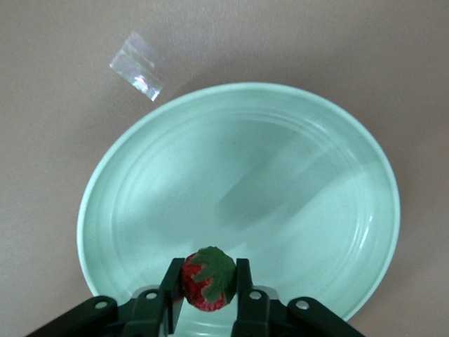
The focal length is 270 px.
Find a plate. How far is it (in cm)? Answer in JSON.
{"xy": [140, 176], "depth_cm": 16.5}
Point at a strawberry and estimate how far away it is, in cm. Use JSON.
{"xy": [208, 279], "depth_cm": 13.2}
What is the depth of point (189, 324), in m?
0.198
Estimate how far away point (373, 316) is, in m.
0.230
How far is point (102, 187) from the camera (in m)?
0.153
